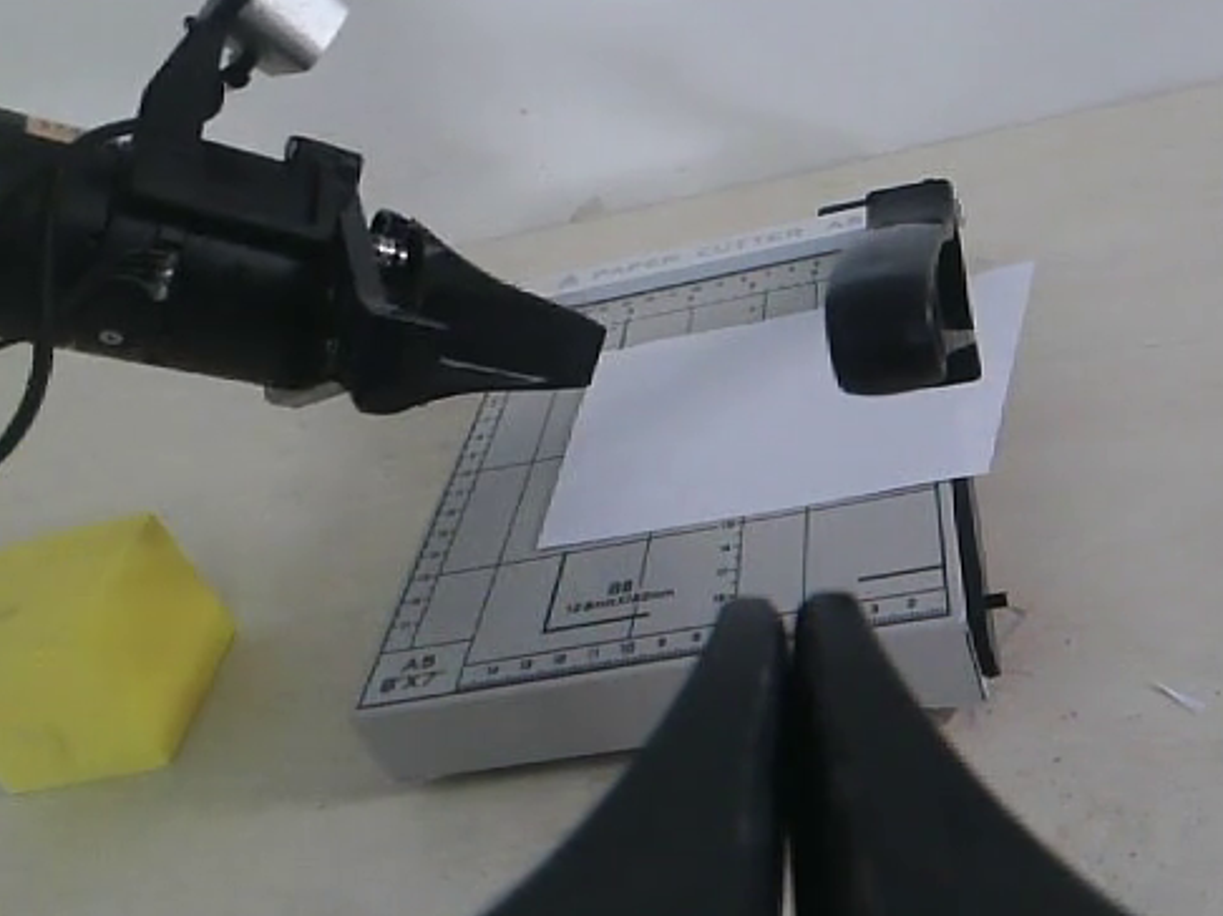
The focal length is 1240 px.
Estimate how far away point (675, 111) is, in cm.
63.6
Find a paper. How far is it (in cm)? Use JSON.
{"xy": [723, 424], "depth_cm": 42.1}
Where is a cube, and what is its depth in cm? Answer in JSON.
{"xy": [111, 632], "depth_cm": 40.3}
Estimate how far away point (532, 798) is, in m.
0.365
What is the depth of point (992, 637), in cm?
33.9
